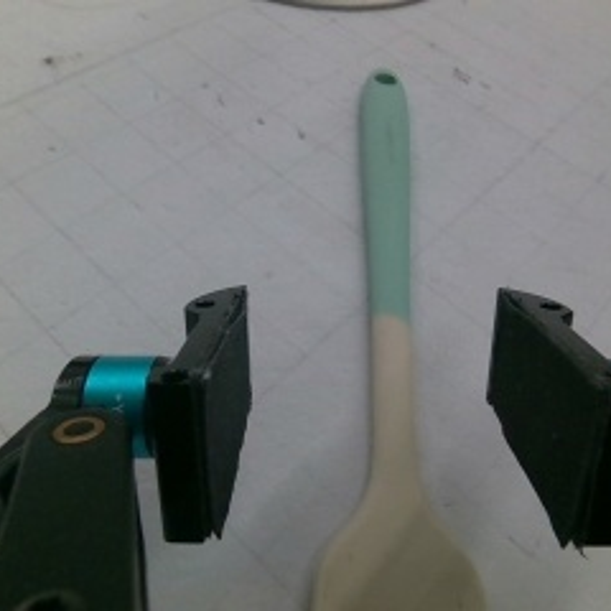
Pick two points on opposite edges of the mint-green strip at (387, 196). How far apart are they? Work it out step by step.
Physical size ≈ 1.4 cm
Edges: (362, 196), (408, 196)
Size in pixels = 408 − 362 = 46 px
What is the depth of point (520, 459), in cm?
9.1
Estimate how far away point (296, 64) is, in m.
0.201
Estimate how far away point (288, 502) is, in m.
0.115
